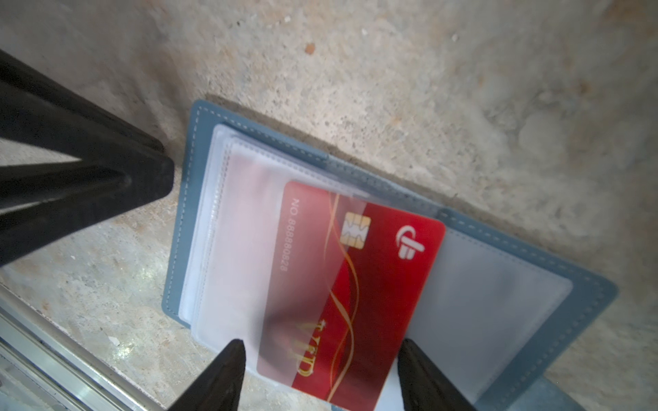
After a 90-degree clockwise rotation of the image, is the wallet positioned above or below the red credit card at (355, 250)?
below
Which way should I push the red credit card at (355, 250) to get it farther from the wallet: right or left, from the camera's view?
left
